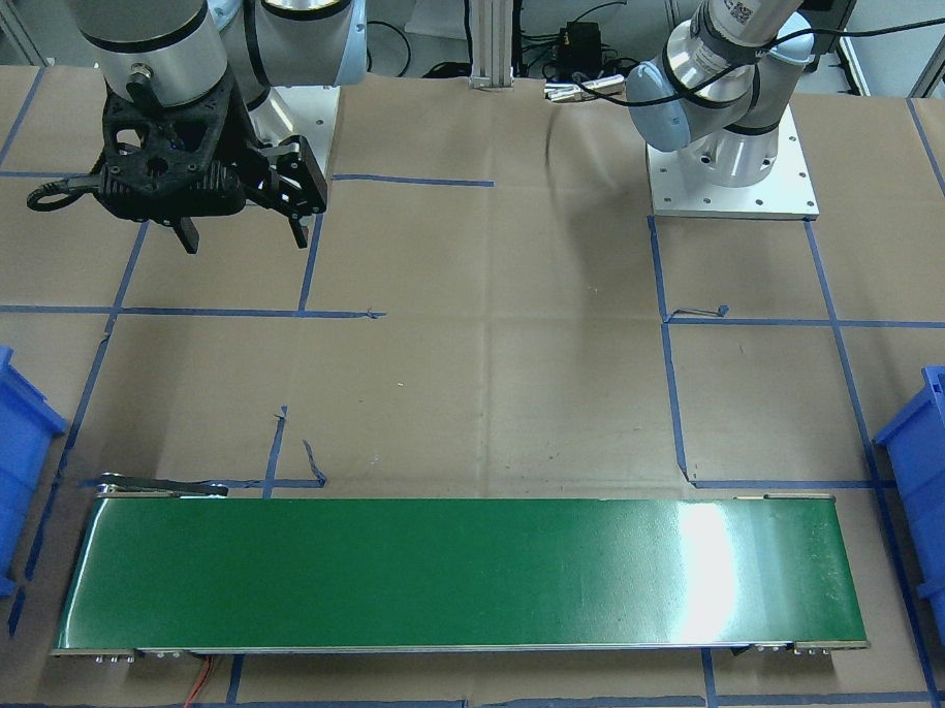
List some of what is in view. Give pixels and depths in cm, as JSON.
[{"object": "aluminium frame post", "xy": [493, 21], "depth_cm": 108.9}, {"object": "red black conveyor wire", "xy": [207, 662], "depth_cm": 73.2}]
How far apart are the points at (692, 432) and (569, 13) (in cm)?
195.4
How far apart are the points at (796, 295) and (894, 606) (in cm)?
43.1
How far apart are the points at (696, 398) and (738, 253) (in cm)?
25.5
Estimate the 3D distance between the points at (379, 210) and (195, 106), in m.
0.599
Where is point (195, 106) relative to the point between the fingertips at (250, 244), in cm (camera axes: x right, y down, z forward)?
3.1, -5.8, -16.3
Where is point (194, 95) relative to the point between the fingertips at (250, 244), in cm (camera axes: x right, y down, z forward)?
3.3, -6.3, -16.8
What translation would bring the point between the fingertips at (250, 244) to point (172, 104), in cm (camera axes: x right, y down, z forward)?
2.2, -5.5, -17.4
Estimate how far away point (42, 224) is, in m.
1.011
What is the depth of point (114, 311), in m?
0.951
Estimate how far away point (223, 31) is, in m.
0.899
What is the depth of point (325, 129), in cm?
112.3
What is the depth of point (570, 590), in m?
0.732
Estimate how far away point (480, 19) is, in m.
1.080
